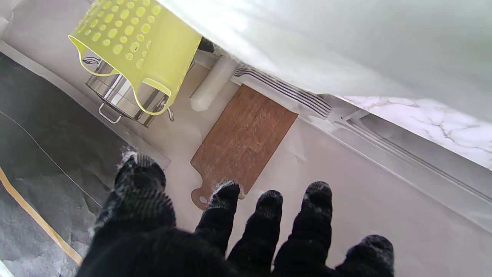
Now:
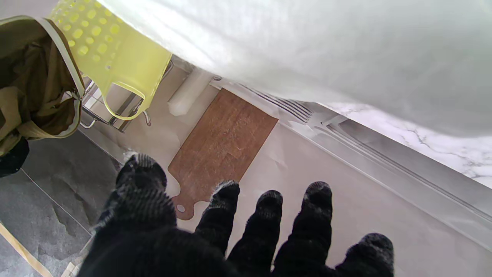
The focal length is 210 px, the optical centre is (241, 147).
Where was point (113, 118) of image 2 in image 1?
[138, 114]
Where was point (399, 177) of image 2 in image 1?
[421, 172]
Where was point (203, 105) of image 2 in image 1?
[224, 100]
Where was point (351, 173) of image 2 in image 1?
[371, 167]
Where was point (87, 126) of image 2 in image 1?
[114, 122]
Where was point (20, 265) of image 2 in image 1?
[54, 251]
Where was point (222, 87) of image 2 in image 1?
[242, 83]
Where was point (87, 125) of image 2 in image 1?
[114, 121]
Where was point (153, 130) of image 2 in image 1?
[176, 126]
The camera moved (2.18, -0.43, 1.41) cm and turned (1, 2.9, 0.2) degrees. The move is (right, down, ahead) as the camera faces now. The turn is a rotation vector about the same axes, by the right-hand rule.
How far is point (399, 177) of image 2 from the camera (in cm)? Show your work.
Same point in image 1: (421, 172)
Lens distortion: small
Without the rotation = (421, 172) rotated by (-1, -2.9, -0.2) degrees = (404, 174)
Shift in x = 404 - 399 = 5 px, too small to triangulate
Estimated depth ≈ 43.5 cm
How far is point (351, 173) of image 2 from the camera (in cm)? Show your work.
Same point in image 1: (371, 167)
Lens distortion: small
Without the rotation = (371, 167) rotated by (-1, -2.9, -0.2) degrees = (357, 170)
Shift in x = 357 - 351 = 6 px, too small to triangulate
Estimated depth ≈ 45.1 cm
